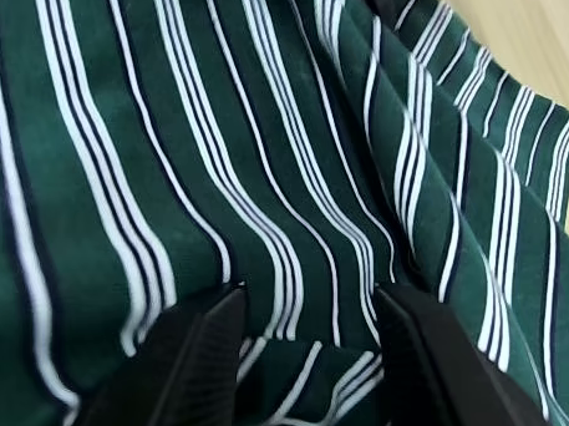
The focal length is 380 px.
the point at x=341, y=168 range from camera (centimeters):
14.0
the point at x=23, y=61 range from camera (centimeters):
11.6
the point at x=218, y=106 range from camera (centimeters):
13.3
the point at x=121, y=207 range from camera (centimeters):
10.4
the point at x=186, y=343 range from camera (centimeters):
6.6
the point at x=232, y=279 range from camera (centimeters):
9.9
